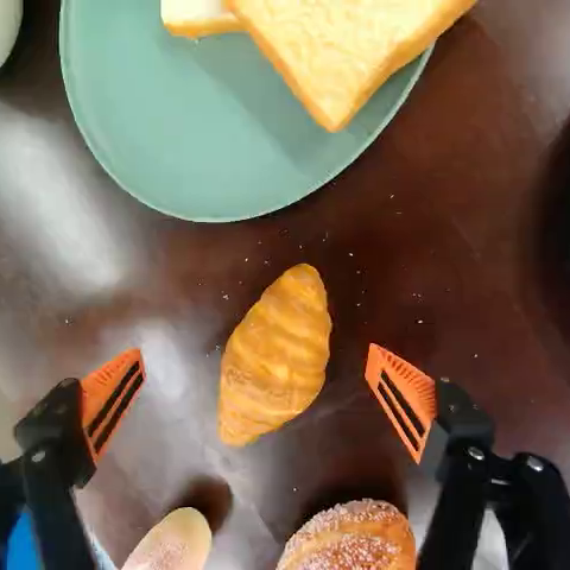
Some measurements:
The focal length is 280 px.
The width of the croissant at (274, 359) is 6.6 cm.
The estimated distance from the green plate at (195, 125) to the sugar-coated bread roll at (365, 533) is 29.3 cm.
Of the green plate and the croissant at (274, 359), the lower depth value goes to the croissant.
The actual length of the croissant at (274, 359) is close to 10.6 cm.
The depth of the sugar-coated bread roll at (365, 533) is 17.8 cm.
